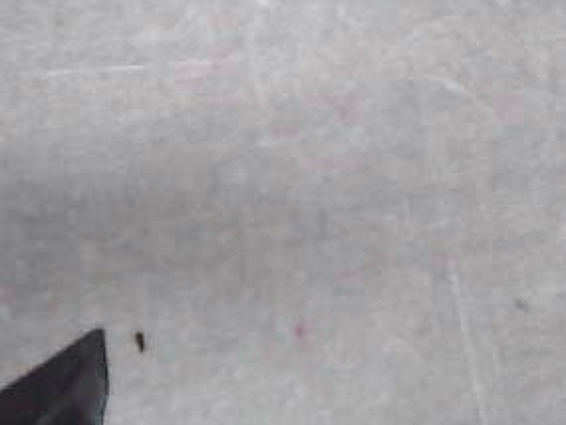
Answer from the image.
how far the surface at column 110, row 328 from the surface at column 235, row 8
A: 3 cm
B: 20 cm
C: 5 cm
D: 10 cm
D
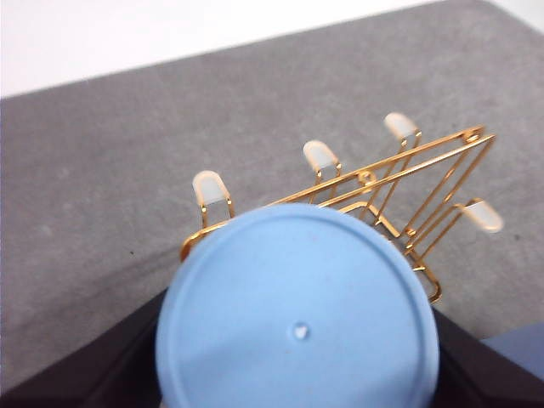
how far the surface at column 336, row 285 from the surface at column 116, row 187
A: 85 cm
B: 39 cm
B
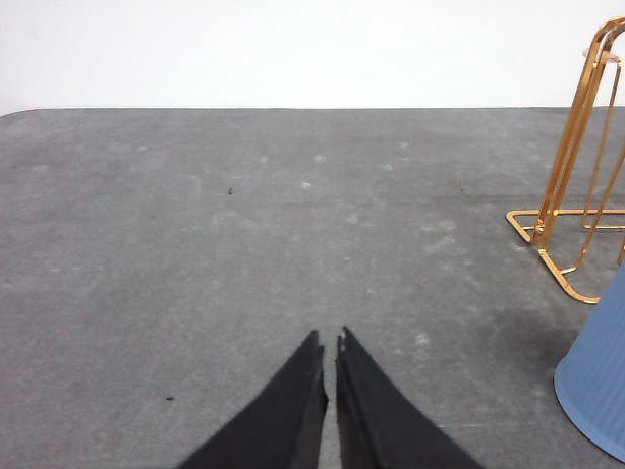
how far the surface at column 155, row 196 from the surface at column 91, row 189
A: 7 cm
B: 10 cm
A
